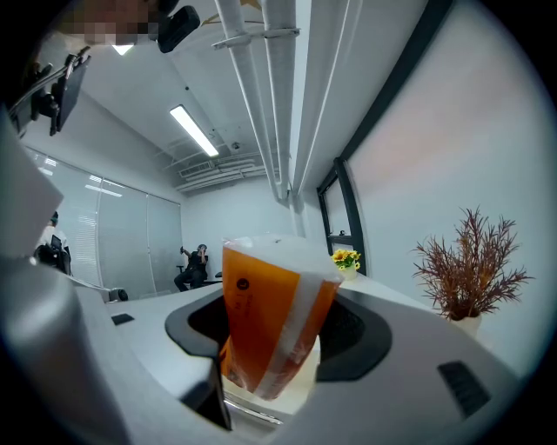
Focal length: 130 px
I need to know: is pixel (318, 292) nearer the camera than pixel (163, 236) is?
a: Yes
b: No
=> a
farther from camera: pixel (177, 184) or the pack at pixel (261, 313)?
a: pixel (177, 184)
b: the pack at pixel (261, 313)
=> a
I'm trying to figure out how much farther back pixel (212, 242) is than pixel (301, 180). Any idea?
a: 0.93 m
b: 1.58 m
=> a
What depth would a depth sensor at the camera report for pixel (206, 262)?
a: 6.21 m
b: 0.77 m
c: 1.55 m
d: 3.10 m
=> d
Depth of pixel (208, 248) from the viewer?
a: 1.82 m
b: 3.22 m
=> b
